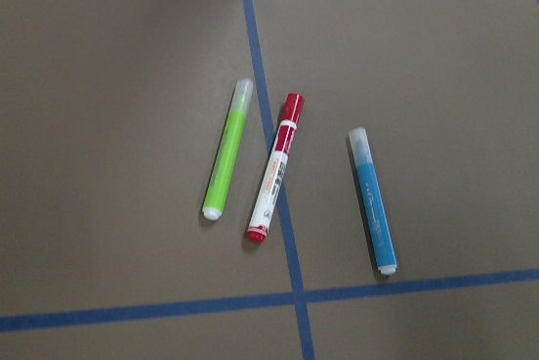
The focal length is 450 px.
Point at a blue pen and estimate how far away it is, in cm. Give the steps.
Position in the image: (368, 183)
Endpoints: (356, 128), (389, 275)
Size in pixels = sqrt((389 - 356)^2 + (275 - 128)^2) = 151 px
Real size: about 13.3 cm
Depth = focal length * real size / size in pixels = 450 * 13.3 / 151 = 39.6 cm
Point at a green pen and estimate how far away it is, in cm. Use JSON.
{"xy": [236, 119], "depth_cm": 38.3}
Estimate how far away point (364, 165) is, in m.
0.401
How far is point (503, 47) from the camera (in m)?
0.522
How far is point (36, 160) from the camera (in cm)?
34.1
